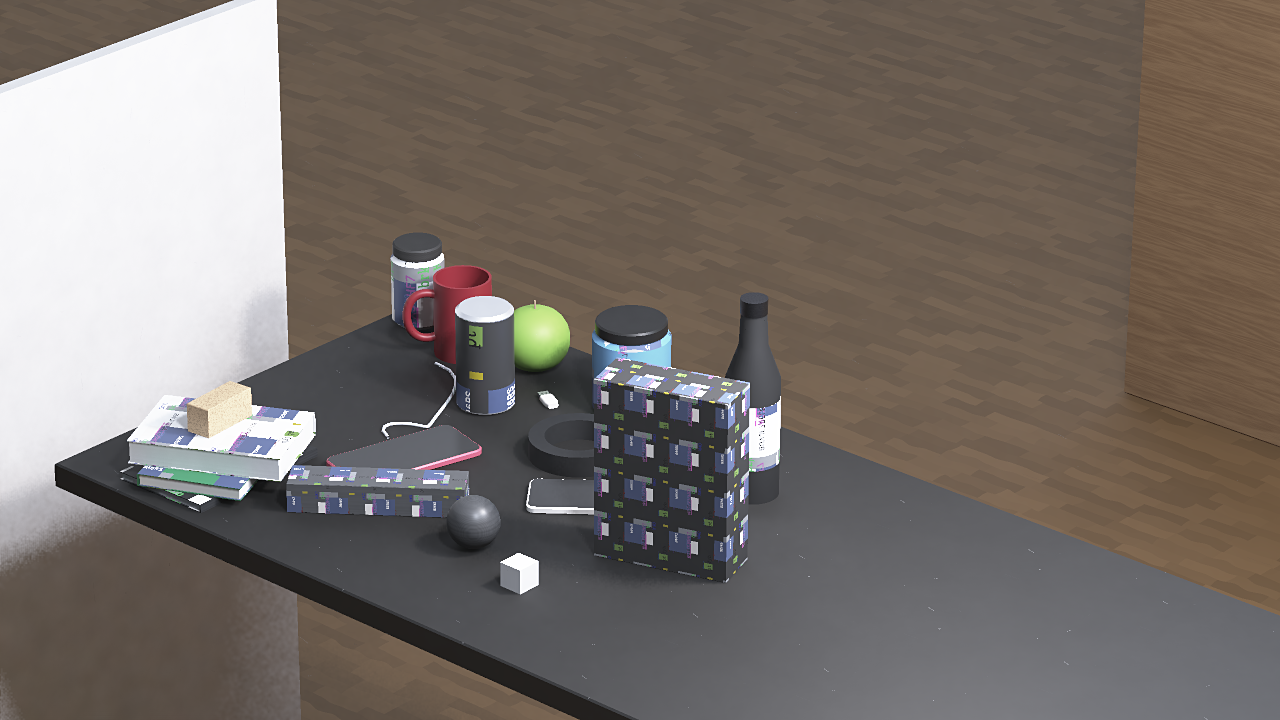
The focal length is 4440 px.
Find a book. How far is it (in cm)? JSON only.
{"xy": [228, 450], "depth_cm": 479.0}
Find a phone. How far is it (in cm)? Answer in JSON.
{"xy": [412, 451], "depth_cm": 488.7}
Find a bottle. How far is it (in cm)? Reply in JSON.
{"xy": [762, 397], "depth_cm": 473.8}
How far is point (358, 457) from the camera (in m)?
4.874
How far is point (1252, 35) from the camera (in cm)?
637.0
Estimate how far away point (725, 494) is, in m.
4.584
